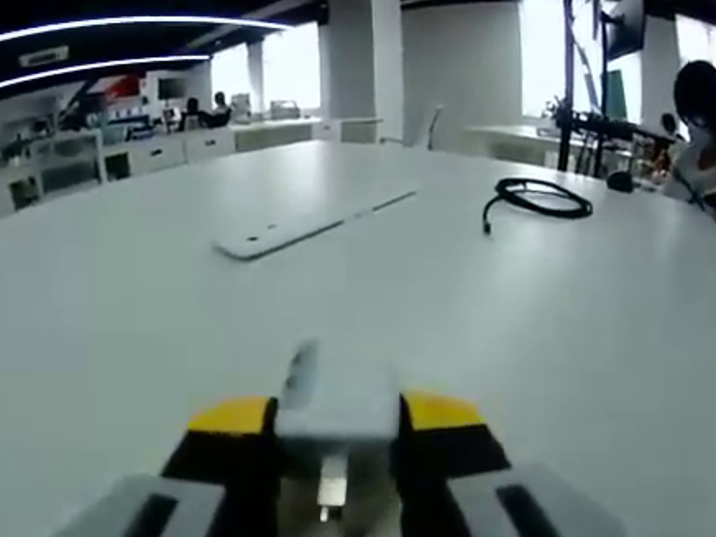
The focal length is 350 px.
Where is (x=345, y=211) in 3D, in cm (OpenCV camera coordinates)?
(-1.4, -6.6, 39.7)

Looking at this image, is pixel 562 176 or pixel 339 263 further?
pixel 562 176

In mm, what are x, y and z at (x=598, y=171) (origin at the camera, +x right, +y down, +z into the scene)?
(1227, -449, 1392)

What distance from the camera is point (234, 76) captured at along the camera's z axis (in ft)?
18.90

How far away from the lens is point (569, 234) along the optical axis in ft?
1.11

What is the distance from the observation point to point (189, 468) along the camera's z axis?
0.212 ft

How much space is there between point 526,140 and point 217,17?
192.35 inches

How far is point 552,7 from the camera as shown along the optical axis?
3.10 meters

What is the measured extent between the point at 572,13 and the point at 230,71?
6.77 metres

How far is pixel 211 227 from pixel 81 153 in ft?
5.78

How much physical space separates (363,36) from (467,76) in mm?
1710

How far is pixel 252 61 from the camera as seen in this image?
18.241ft

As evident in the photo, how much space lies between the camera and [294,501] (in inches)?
3.88

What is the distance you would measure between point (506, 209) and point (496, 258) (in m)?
0.17

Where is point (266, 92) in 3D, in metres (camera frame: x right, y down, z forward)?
(-1.669, -3.272, 5.732)

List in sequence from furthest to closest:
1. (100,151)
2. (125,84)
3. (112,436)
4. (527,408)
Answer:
(125,84) > (100,151) > (527,408) > (112,436)

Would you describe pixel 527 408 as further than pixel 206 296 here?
No

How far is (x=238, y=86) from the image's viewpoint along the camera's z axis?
581.7 cm

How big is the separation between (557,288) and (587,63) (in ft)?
3.29

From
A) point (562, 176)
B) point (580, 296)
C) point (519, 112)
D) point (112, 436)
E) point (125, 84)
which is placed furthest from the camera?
point (125, 84)

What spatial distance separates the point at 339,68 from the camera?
4.02 m

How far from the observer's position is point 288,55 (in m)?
5.29

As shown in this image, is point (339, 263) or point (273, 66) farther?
point (273, 66)
